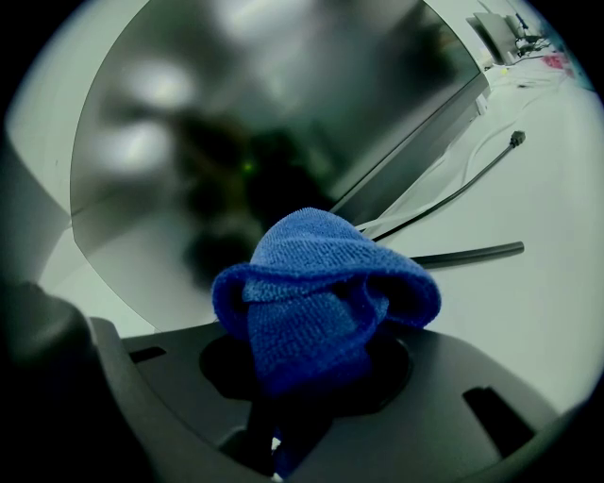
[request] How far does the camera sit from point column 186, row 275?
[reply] approx. 51.4 centimetres
